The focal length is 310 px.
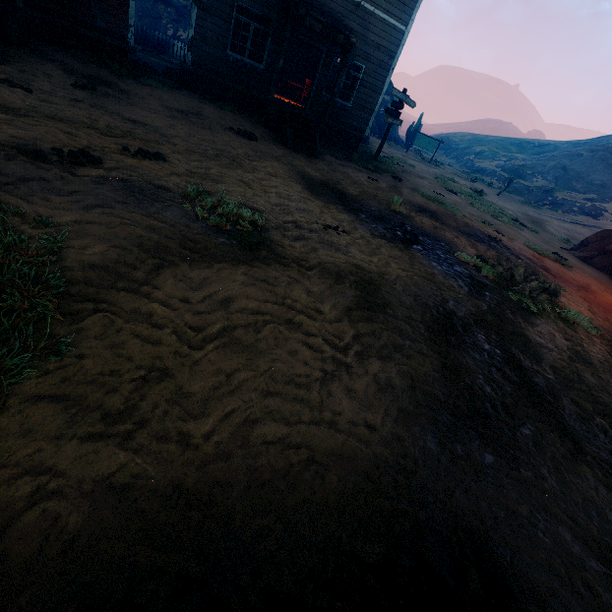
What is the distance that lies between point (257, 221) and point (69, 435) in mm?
3647

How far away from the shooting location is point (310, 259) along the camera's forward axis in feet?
14.4

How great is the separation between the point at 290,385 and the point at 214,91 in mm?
13858

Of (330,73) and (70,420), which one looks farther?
(330,73)

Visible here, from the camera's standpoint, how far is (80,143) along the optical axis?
16.0 ft

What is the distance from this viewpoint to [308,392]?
259cm

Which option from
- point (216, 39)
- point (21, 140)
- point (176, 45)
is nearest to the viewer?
point (21, 140)

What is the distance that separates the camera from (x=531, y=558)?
82.8 inches

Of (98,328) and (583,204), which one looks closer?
(98,328)

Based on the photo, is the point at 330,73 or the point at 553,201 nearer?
the point at 330,73

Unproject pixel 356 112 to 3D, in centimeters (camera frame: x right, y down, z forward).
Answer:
(230, -872, 1424)

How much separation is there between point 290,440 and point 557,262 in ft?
45.3

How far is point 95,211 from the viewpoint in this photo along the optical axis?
11.5 feet

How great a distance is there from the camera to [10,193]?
3.25 m

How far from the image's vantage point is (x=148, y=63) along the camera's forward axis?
14.3m

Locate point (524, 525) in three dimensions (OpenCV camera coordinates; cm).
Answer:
(160, 160, 227)

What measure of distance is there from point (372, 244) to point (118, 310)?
176 inches

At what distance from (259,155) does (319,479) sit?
8477mm

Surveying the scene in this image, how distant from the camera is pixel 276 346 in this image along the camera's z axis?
291cm

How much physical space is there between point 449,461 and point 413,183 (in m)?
15.1

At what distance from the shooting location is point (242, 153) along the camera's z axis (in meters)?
8.09

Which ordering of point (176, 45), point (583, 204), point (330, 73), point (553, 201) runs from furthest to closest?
point (553, 201), point (583, 204), point (176, 45), point (330, 73)

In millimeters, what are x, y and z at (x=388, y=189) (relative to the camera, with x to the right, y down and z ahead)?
(2983, -4217, 11402)
